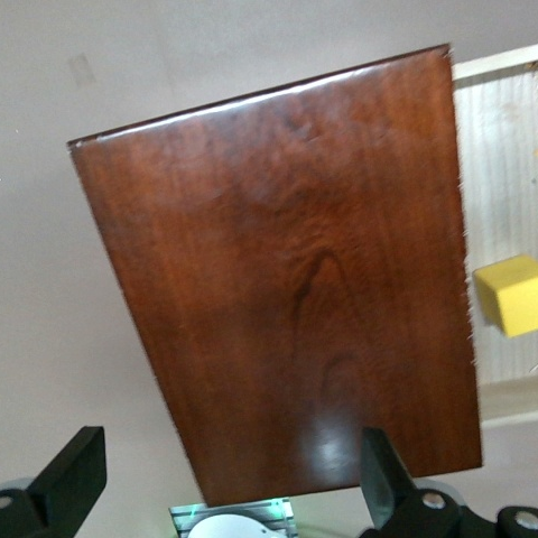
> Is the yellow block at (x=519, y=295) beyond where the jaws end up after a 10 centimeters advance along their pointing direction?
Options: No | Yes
Yes
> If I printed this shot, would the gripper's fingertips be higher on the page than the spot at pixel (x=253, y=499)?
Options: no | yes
yes
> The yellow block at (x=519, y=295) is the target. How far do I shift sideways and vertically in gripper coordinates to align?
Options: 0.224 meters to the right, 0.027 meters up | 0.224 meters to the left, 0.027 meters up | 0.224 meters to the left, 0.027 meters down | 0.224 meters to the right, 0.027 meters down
0.224 meters to the right, 0.027 meters up
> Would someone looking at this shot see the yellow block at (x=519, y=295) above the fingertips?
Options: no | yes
yes
